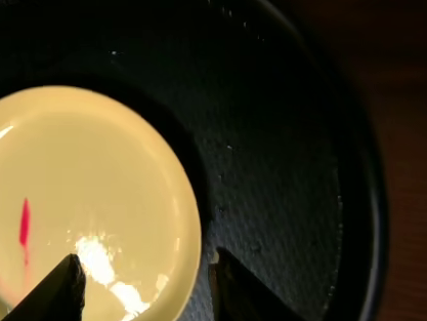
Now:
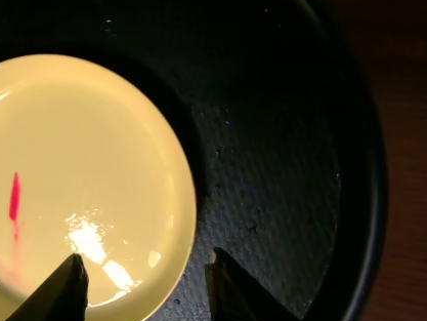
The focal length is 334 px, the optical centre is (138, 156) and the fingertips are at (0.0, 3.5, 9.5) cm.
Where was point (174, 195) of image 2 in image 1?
[179, 218]
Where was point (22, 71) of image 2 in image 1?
[29, 102]
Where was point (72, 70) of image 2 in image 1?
[77, 100]
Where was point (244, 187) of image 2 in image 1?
[247, 210]
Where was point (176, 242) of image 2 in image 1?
[183, 265]
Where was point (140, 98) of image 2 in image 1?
[144, 125]
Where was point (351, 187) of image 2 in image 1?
[353, 208]
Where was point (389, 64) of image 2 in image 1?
[386, 89]
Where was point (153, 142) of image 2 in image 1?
[157, 167]
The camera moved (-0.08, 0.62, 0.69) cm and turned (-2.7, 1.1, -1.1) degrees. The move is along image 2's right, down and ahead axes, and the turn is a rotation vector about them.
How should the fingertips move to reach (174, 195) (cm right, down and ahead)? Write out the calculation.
Same point in image 1: (179, 218)
Lens distortion: small
Corrected for the turn = (179, 218) rotated by (2.7, -1.1, 1.1) degrees = (171, 202)
Shift in y = 202 - 195 = 7 px, too small to triangulate
Estimated depth ~ 20.3 cm
Right of the camera = (x - centre x) * depth / focal length = (174 - 138) * 20.3 / 334 = 2.2 cm
Down from the camera = (y - centre y) * depth / focal length = (195 - 156) * 20.3 / 334 = 2.4 cm
From the fingertips = (right, down, depth) - fingertips = (2.2, 2.4, 20.3) - (0.0, 3.5, 9.5) = (2.2, -1.1, 10.8) cm
Is that point where the fingertips would close? no
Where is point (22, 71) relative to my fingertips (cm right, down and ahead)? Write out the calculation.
Same point in image 1: (29, 102)
Lens distortion: small
Corrected for the turn = (29, 102) rotated by (2.7, -1.1, 1.1) degrees = (22, 83)
Shift in y = 83 - 71 = 12 px
Pixels from centre = 83 - 156 = -73 px
Depth = (focal length * move down - pixels from centre * move ahead) / shift = (334 * 0.62 - (-73) * 0.69) / 12 = (207.08 - (-50.37)) / 12 = 257.45 / 12 = 21.5 cm
Right of the camera = (x - centre x) * depth / focal length = (22 - 138) * 21.5 / 334 = -7.5 cm
Down from the camera = (y - centre y) * depth / focal length = (71 - 156) * 21.5 / 334 = -5.5 cm
From the fingertips = (right, down, depth) - fingertips = (-7.5, -5.5, 21.5) - (0.0, 3.5, 9.5) = (-7.5, -9.0, 12.0) cm
Is that point where the fingertips would close? no
